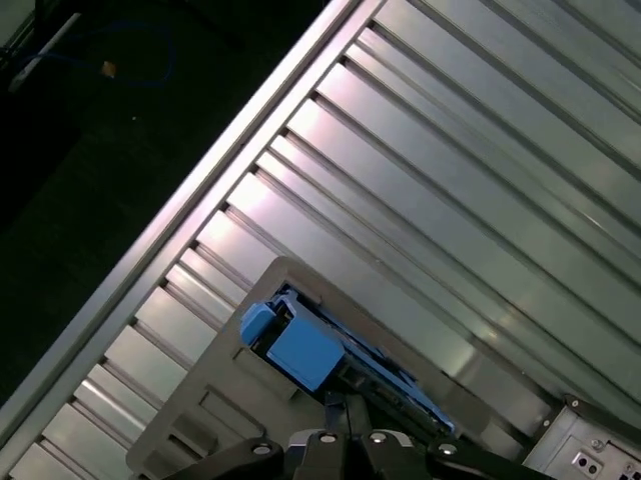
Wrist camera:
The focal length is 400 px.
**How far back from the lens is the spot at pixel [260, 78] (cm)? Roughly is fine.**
roughly 117 cm

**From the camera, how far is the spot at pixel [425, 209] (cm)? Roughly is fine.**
roughly 33 cm

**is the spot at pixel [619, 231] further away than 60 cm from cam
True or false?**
false

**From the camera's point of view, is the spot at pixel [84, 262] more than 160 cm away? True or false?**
false

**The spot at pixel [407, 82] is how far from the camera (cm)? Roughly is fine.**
roughly 34 cm

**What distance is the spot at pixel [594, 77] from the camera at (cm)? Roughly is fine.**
roughly 34 cm

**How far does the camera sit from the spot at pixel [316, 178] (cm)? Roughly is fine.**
roughly 33 cm

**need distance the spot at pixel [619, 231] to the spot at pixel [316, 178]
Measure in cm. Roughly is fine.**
roughly 26 cm

